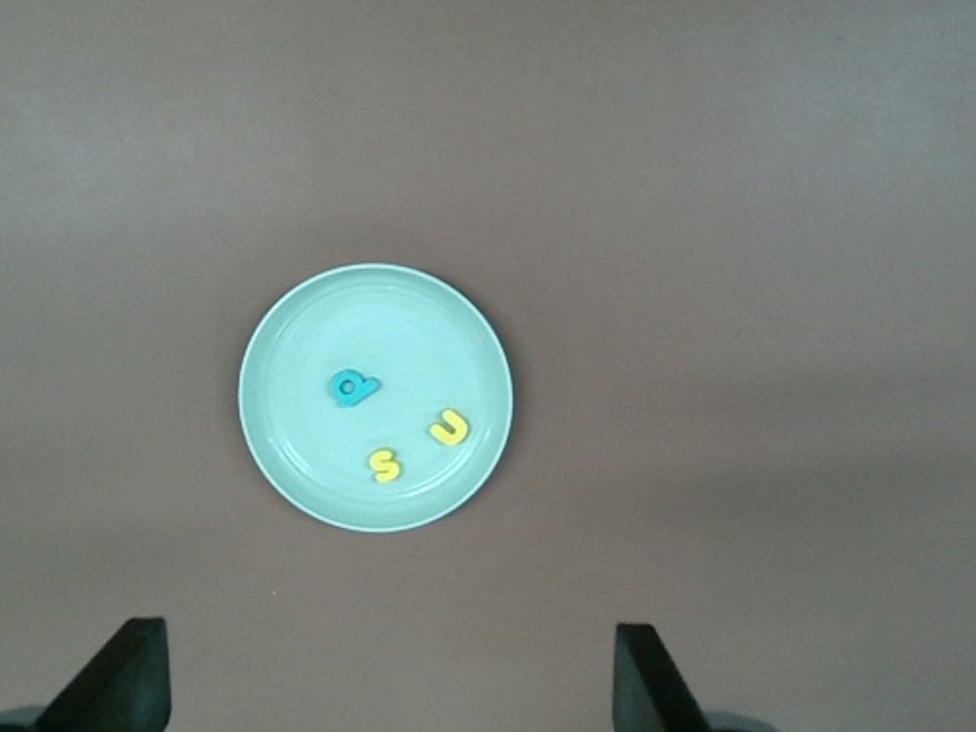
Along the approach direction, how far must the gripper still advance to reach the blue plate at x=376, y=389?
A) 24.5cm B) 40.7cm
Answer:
B
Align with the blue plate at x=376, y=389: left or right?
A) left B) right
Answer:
A
